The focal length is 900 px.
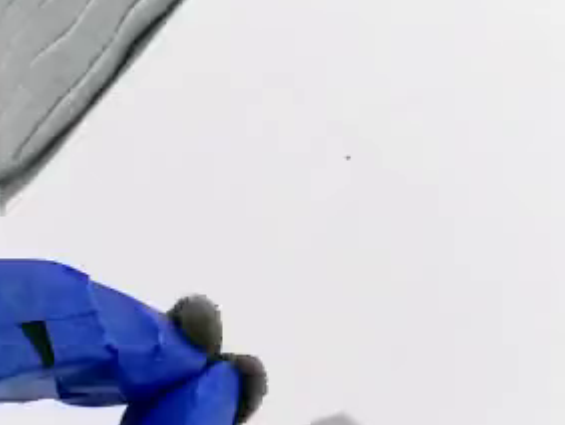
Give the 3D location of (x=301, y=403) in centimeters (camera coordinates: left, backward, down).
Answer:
(-0.3, -16.2, 3.5)

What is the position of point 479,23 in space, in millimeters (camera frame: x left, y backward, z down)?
(-35, -161, -33)

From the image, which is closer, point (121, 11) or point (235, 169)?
point (235, 169)

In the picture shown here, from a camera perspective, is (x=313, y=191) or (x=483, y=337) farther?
(x=313, y=191)

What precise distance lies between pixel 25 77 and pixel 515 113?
7.69 inches

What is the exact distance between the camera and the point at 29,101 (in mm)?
291

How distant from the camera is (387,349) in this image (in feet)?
0.496

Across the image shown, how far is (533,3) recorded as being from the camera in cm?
15.3

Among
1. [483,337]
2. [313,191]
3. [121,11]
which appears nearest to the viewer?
[483,337]

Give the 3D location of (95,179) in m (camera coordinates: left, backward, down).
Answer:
(0.051, -0.248, -0.009)

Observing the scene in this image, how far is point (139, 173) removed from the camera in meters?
0.232

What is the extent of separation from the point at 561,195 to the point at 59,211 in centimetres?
16.1

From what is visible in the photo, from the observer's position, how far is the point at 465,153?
0.502ft

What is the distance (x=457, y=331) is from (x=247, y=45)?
98mm

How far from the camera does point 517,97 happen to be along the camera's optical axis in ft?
0.489

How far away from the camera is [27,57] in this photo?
30.3 cm

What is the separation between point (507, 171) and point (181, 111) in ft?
0.337

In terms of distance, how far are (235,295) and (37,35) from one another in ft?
0.511

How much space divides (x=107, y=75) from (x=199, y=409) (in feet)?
0.515

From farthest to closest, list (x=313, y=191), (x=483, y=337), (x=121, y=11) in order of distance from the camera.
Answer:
(x=121, y=11), (x=313, y=191), (x=483, y=337)

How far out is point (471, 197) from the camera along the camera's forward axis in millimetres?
149

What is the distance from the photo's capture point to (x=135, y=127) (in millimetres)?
241
